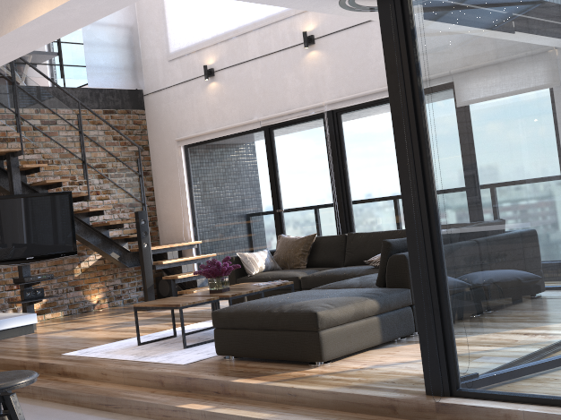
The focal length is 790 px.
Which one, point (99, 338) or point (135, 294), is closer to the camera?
point (99, 338)

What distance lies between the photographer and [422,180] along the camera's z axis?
12.7 feet

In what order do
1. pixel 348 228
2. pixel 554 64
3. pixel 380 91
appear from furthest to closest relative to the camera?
1. pixel 348 228
2. pixel 380 91
3. pixel 554 64

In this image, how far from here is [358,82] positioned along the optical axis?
28.0 ft

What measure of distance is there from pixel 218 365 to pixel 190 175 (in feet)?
18.3

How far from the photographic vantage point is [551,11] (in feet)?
11.1

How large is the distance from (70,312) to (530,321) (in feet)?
24.7

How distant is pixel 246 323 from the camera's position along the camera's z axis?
209 inches

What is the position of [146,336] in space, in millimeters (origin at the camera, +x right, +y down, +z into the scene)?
(-1215, 1144, 7184)

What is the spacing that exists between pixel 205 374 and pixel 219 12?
6.02 metres

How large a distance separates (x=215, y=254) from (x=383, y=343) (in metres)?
5.08

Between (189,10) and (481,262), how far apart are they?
24.6ft

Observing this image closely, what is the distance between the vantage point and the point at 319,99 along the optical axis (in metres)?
8.93

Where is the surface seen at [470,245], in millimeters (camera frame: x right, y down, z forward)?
(884, 166, 3748)

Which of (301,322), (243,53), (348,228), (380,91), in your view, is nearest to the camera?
(301,322)

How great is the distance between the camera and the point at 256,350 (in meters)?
5.28

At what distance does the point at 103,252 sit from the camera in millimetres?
9888

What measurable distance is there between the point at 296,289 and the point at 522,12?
4.65 m

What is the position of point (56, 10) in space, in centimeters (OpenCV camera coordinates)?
(-123, -110, 430)

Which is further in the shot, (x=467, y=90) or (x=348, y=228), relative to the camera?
(x=348, y=228)

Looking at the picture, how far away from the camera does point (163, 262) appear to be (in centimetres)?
971

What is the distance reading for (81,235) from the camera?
970 cm

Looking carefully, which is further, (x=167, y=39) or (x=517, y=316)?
(x=167, y=39)
